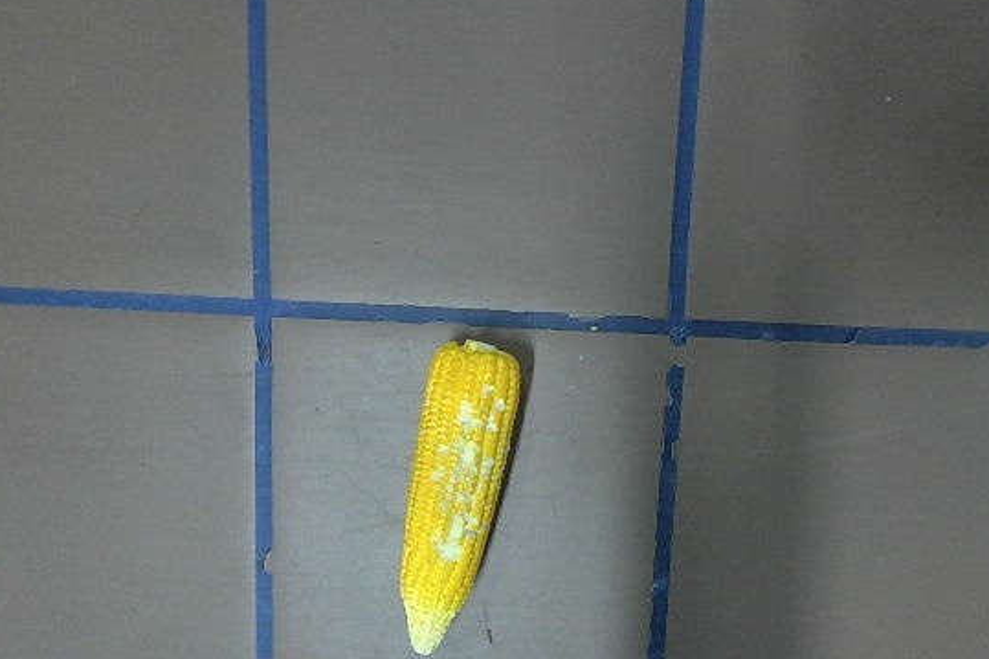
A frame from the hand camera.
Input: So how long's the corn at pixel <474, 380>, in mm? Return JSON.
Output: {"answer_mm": 182}
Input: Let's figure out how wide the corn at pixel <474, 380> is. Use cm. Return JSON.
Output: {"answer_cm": 4.9}
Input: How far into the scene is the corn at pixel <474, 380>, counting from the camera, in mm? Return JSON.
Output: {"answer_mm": 452}
